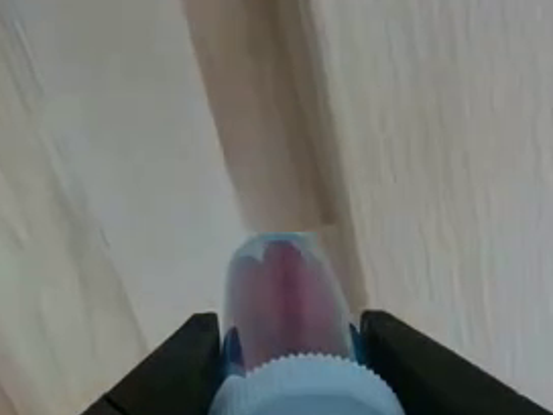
Question: Tell me the distance from the viewpoint to the point at (401, 123).
Answer: 16.5 centimeters

Question: Tell me the distance from the viewpoint to the pink medicine bottle near (285, 310).
Answer: 9.3 centimeters

Question: Tell me the distance from the viewpoint to the point at (47, 399).
Answer: 23.1 centimeters

Question: Tell me the distance from the viewpoint to the point at (80, 300).
Answer: 21.7 centimeters

Question: Tell me the distance from the viewpoint to the point at (181, 21).
Answer: 18.6 centimeters

Question: Tell me the distance from the viewpoint to the point at (521, 228).
Answer: 18.6 centimeters

